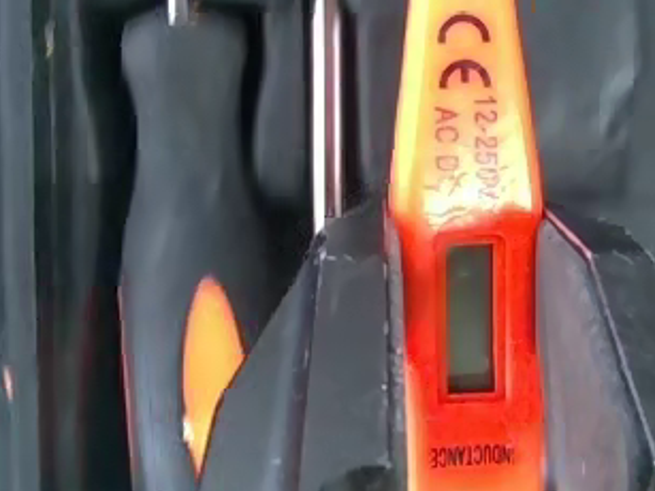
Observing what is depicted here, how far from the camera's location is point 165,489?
118 mm

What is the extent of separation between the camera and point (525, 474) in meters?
0.113

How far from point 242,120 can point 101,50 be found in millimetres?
23

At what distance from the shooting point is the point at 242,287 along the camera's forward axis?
0.117 metres

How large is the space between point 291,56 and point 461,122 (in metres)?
0.026

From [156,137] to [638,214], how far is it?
0.071m

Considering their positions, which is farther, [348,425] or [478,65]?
[478,65]

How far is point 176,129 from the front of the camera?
11.8 centimetres

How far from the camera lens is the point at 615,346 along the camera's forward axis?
0.095 m

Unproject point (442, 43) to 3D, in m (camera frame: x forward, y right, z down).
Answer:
(0.123, 0.017, -0.030)

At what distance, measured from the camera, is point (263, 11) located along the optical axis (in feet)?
0.391

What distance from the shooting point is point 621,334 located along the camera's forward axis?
9.9 cm

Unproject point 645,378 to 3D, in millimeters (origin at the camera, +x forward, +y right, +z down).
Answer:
(83, 32, 13)

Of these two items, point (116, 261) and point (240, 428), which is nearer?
point (240, 428)

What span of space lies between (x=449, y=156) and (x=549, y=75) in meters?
0.018

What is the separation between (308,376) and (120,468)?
0.129 feet

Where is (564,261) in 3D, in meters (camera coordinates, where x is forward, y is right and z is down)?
(0.117, 0.033, 0.002)

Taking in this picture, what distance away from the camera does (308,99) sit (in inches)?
4.67

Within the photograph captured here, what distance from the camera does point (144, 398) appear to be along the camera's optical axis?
0.387ft

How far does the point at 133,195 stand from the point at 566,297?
62 mm

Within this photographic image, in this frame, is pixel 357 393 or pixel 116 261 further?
pixel 116 261
